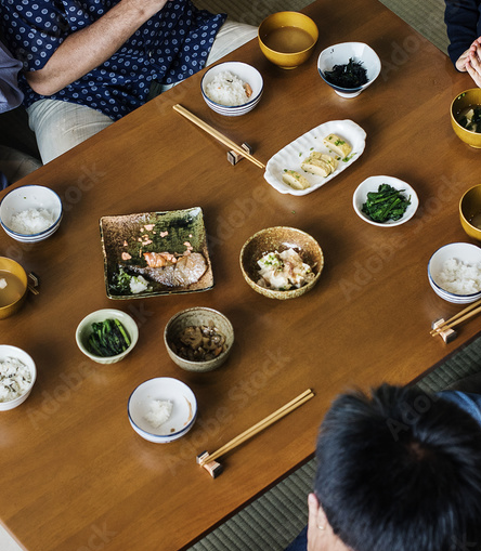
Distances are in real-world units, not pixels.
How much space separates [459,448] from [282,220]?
38.5 inches

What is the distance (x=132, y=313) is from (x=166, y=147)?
45cm

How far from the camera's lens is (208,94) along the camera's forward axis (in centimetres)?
246

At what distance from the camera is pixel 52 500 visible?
1.94 meters

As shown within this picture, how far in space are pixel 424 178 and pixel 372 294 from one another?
0.35 metres

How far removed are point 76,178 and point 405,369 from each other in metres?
0.86

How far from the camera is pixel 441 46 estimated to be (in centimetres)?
360

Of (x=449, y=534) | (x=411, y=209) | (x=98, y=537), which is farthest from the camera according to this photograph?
(x=411, y=209)

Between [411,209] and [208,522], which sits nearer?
[208,522]

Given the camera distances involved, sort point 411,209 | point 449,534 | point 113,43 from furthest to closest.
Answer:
point 113,43 > point 411,209 > point 449,534

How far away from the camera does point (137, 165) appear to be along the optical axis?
7.83 ft

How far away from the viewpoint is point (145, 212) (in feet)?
7.53

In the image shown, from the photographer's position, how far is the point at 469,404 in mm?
2489

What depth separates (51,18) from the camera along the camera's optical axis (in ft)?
8.87

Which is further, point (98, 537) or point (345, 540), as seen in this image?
point (98, 537)

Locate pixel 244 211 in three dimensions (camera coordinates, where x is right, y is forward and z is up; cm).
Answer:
(1, 231, 14)

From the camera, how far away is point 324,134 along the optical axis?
7.91 ft

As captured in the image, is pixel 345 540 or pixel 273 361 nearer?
pixel 345 540

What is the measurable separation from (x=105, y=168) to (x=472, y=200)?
83 cm

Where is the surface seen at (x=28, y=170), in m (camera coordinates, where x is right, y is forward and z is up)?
(-0.60, 2.94, 0.30)

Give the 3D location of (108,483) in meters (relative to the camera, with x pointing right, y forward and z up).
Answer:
(-0.24, 1.96, -0.39)

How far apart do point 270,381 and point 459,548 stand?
2.38 feet

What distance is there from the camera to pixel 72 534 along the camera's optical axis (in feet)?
6.25
